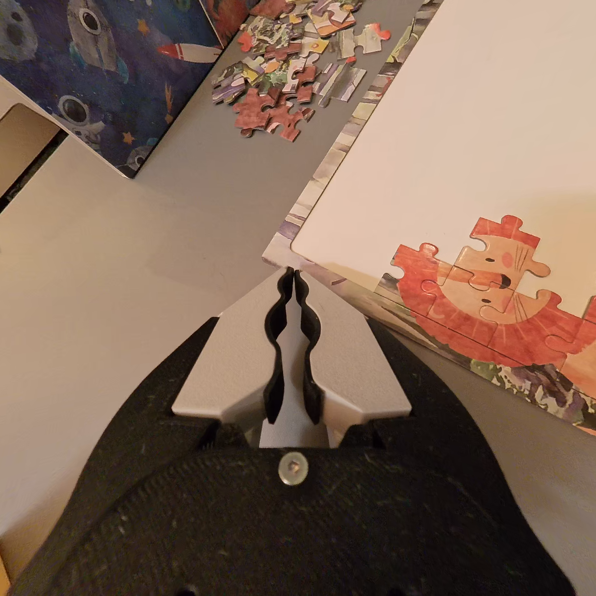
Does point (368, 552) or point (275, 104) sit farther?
point (275, 104)

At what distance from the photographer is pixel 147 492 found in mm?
47

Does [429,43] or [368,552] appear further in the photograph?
[429,43]

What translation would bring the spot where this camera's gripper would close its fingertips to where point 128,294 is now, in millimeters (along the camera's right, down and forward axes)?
(-125, 12, 32)

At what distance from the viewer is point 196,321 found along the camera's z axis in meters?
0.167

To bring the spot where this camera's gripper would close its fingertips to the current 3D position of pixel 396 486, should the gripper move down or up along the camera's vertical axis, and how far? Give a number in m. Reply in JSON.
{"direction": "down", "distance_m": 0.050}

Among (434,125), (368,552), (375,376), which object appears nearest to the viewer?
(368,552)

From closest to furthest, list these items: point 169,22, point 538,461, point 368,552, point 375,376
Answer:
1. point 368,552
2. point 375,376
3. point 538,461
4. point 169,22

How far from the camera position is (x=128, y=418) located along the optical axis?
63mm

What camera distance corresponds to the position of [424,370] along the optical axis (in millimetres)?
76

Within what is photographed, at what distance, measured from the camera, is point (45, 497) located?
0.514ft

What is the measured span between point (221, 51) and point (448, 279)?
28.1 centimetres

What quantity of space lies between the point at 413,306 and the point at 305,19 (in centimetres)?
27.2

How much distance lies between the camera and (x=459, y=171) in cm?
15.7

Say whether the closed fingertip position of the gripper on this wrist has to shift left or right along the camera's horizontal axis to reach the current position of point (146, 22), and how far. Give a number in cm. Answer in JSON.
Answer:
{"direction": "left", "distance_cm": 11.0}

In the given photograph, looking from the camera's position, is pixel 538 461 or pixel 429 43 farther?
pixel 429 43

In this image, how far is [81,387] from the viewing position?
172mm

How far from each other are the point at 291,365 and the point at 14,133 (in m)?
0.392

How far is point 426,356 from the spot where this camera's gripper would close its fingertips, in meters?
0.085

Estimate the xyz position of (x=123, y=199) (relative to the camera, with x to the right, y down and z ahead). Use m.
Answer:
(-0.147, -0.083, 0.210)

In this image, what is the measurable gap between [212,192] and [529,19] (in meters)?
0.253

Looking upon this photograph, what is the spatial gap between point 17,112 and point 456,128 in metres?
0.440

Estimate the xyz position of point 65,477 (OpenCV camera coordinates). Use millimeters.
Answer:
(-146, 113, 157)

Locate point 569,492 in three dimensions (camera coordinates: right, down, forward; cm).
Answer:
(11.8, 8.5, 10.9)

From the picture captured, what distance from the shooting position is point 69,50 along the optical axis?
15.8 centimetres

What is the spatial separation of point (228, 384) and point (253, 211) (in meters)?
0.141

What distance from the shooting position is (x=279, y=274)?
125mm
